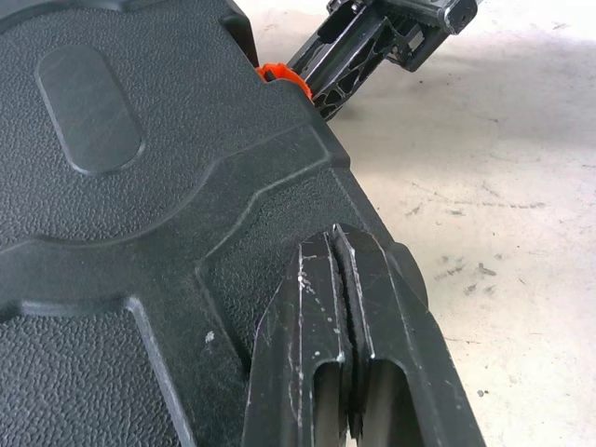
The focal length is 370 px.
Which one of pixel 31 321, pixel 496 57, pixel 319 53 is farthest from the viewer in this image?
pixel 496 57

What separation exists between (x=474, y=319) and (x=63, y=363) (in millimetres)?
143

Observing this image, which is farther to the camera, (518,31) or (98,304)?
(518,31)

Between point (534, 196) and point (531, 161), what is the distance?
2.2cm

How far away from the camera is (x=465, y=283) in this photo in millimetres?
156

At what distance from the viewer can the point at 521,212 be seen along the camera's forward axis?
17.4cm

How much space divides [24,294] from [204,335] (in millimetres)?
43

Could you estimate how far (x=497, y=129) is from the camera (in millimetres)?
197

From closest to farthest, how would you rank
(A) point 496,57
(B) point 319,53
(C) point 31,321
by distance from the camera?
(C) point 31,321
(B) point 319,53
(A) point 496,57

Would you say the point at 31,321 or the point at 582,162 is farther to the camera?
the point at 582,162

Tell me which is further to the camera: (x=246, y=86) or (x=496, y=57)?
(x=496, y=57)

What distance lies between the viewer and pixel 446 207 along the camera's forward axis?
0.173 m

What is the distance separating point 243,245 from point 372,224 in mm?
41

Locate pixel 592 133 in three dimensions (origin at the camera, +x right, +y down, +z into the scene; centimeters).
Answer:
(16.4, -5.0, 20.1)

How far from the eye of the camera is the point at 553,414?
0.135 meters

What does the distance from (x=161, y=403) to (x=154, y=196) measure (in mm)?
53

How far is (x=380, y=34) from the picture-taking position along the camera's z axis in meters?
0.161

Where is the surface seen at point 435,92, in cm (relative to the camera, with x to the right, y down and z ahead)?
(7.8, -7.4, 20.6)

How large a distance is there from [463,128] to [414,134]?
2.8cm

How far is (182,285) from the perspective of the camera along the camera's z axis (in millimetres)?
89

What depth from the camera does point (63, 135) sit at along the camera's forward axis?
4.30 inches

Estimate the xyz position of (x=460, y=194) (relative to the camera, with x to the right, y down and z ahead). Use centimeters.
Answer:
(7.9, -1.4, 17.7)

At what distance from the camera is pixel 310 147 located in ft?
0.389
